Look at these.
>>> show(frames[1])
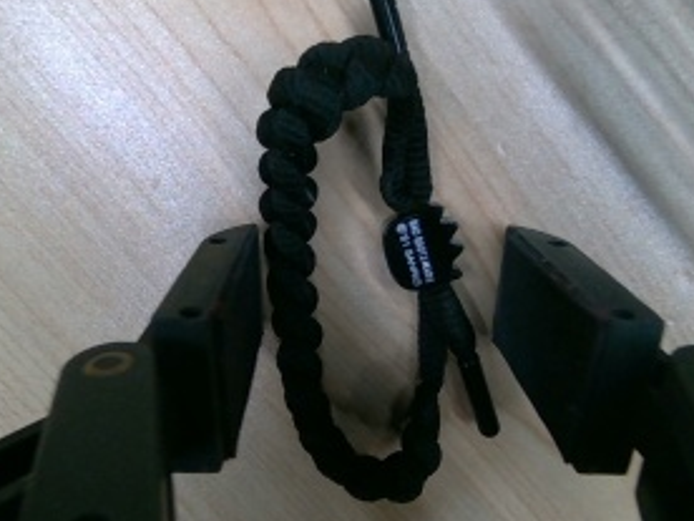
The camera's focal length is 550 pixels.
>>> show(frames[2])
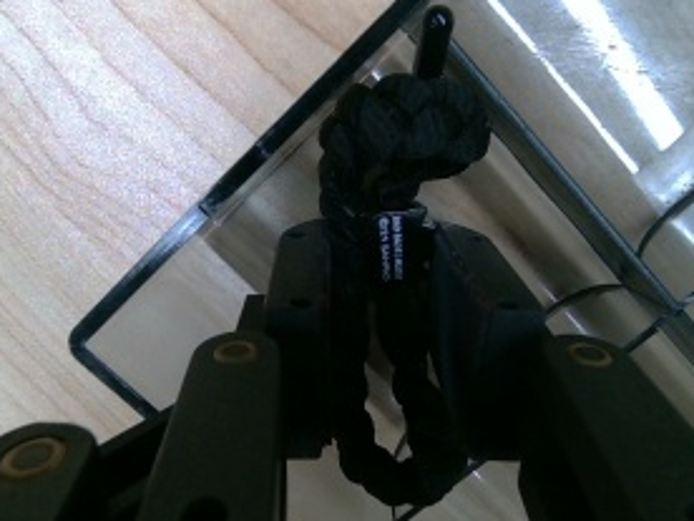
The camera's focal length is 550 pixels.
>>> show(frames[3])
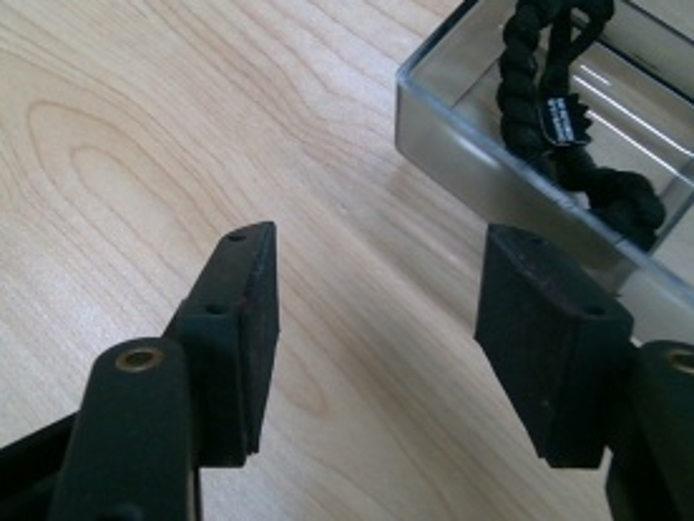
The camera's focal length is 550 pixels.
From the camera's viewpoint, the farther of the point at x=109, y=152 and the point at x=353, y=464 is the point at x=109, y=152.
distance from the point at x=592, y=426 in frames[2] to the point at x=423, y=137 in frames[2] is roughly thirty-nine millimetres
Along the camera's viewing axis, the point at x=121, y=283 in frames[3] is one hundred forty-eight millimetres out.
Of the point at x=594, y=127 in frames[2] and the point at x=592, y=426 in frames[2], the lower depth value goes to the point at x=592, y=426 in frames[2].
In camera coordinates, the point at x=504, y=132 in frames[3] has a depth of one hundred forty millimetres.
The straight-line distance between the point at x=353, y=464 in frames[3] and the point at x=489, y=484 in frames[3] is thirty-three millimetres.
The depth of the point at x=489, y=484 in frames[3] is one hundred thirty-two millimetres.
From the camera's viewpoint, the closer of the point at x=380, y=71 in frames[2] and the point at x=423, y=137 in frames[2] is the point at x=423, y=137 in frames[2].
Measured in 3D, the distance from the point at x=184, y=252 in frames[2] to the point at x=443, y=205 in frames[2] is fifty-three millimetres.
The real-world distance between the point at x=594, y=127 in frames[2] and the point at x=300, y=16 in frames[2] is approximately fifty-eight millimetres.
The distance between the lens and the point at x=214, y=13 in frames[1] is ninety-seven millimetres.
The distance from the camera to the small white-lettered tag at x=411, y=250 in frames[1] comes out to ninety-three millimetres.
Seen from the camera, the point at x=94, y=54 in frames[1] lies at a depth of ninety-nine millimetres.
